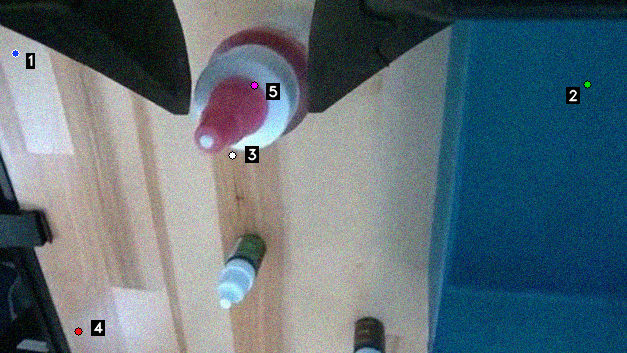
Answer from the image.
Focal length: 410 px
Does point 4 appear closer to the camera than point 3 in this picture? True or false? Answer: false
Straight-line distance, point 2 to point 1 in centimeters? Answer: 29.1 centimetres
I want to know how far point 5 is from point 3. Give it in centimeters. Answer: 12.7 centimetres
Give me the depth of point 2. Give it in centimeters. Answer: 18.8 centimetres
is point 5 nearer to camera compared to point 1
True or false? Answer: true
